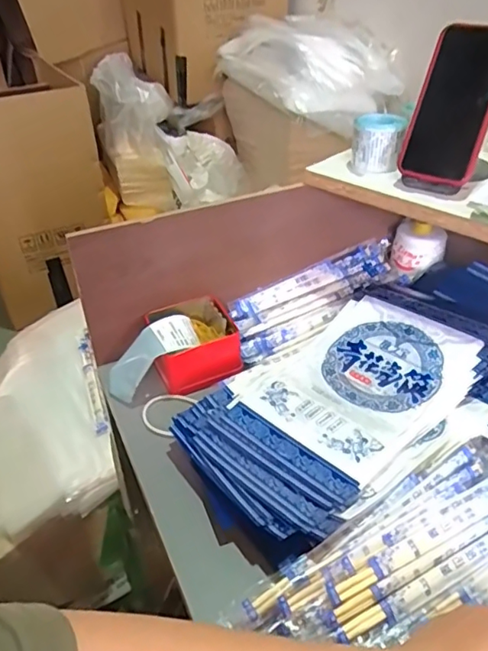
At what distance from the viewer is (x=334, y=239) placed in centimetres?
75.1

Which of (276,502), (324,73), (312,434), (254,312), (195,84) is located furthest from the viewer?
(195,84)

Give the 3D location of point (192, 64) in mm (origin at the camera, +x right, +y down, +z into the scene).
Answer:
(-150, -751, 1522)

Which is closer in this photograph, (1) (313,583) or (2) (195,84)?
(1) (313,583)

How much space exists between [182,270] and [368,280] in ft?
0.83

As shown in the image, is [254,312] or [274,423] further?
[254,312]

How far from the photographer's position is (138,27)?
162.5 centimetres

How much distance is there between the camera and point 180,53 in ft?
4.87

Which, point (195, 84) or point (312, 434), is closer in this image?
point (312, 434)

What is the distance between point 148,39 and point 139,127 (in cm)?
26.5

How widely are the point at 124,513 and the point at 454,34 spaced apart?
30.82 inches

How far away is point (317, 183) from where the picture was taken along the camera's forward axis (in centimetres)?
65.8

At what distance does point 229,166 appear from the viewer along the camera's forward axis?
5.228 ft

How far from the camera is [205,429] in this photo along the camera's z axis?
0.54 metres

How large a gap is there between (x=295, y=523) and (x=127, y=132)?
59.07 inches

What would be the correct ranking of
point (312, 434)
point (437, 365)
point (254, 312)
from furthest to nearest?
point (254, 312)
point (437, 365)
point (312, 434)

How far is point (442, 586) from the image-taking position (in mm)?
425

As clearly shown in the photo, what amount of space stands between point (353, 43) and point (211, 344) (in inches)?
37.27

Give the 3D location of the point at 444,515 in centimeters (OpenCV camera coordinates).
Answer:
(16.7, 15.7, 45.5)

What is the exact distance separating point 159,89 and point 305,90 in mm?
531

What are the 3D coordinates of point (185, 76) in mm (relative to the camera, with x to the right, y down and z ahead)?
(-168, -722, 1532)

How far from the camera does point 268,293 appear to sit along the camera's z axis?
73.1 cm

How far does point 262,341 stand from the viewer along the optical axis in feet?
2.20
